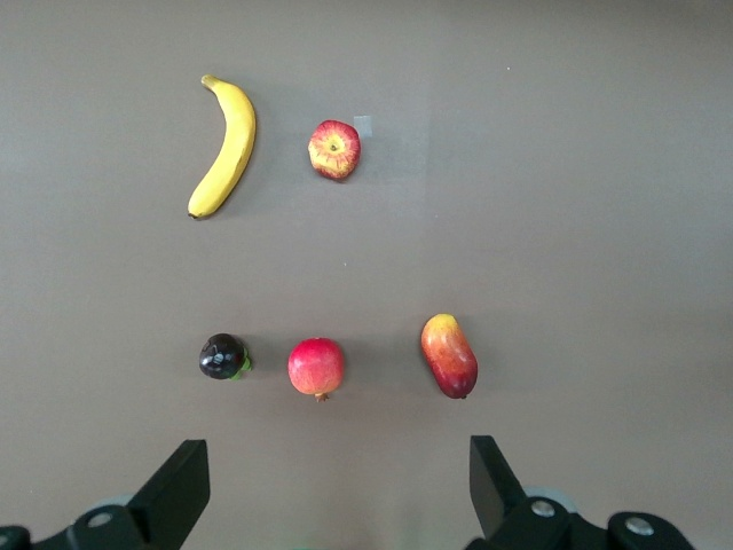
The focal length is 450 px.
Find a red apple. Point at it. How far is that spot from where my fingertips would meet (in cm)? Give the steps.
Where the fingertips would meet: at (342, 447), depth ≈ 16.4 cm
Red apple: at (335, 146), depth ≈ 56.4 cm
Forward = object depth − fingertip depth = 56.4 − 16.4 = 40.0 cm
Right of the fingertips ≈ -3.4 cm
Down from the fingertips ≈ -23.2 cm
Total distance = √(forward² + right² + down²) = √(40.0² + (-3.4)² + (-23.2)²) = 46.4 cm
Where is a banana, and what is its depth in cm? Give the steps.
Location: (222, 177)
Opposite edges: (217, 209), (231, 83)
Span in the image = √((231 − 217)² + (209 − 83)²) = 127 px
Physical span ≈ 16.6 cm
Depth = focal length × physical span / span in the image = 450 × 16.6 / 127 = 58.8 cm
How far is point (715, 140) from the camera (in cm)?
62.0
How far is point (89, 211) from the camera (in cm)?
62.2
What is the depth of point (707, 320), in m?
0.652
